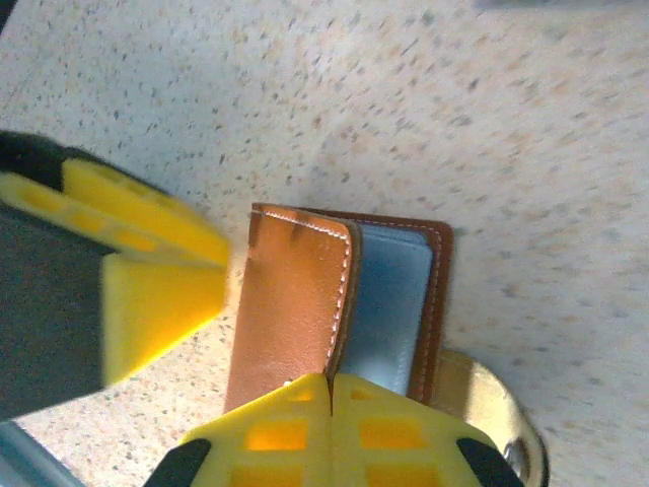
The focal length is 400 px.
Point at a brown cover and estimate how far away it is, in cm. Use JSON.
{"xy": [302, 266], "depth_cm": 11.4}
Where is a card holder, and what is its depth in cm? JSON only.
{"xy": [305, 322], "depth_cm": 11.0}
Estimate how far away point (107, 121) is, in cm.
20.3
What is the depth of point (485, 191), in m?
0.129
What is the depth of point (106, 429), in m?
0.204
